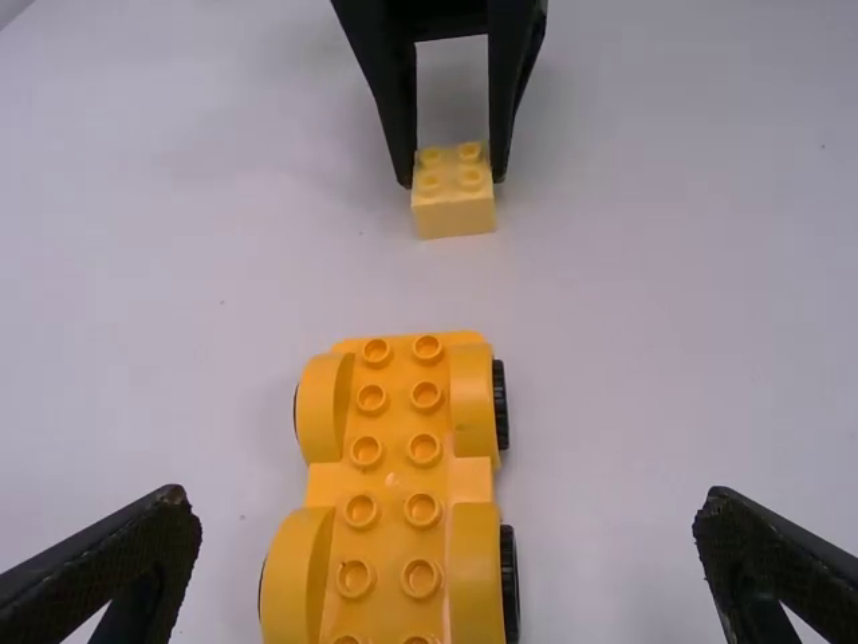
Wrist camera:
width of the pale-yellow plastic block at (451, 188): 3cm
